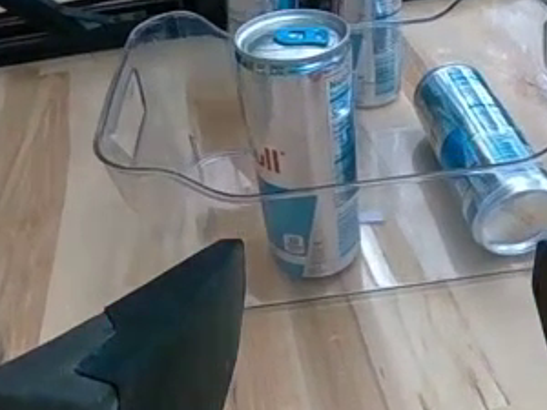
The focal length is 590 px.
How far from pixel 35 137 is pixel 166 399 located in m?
0.46

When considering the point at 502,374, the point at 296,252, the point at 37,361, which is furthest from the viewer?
the point at 296,252

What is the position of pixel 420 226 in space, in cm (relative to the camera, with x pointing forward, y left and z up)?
(35.8, -9.0, -1.3)

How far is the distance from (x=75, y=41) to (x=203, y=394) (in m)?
0.56

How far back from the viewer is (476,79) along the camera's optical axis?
1.227ft

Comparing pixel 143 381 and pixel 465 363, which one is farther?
pixel 465 363

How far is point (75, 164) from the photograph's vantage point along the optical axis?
0.45 meters

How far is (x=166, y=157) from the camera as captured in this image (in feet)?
1.46

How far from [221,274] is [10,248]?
337mm

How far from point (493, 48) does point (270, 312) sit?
34.1 cm

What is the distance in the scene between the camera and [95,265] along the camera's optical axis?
1.211ft

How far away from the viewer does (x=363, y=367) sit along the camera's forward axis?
0.29 meters

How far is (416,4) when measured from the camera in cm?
60.4

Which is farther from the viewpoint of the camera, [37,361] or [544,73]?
[544,73]

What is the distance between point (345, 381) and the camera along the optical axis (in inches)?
11.26

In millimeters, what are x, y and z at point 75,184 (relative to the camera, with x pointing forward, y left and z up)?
(433, 138, 15)

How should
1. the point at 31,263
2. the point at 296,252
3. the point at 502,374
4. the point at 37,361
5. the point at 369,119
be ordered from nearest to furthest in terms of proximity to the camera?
the point at 37,361
the point at 502,374
the point at 296,252
the point at 31,263
the point at 369,119

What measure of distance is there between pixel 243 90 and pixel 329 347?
0.441ft

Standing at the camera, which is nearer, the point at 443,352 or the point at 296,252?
the point at 443,352

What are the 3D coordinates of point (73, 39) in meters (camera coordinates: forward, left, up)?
(0.587, 0.192, 0.162)

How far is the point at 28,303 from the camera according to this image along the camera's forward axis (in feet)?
1.16

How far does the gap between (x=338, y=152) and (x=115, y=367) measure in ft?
0.76

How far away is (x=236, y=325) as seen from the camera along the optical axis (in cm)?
10.4
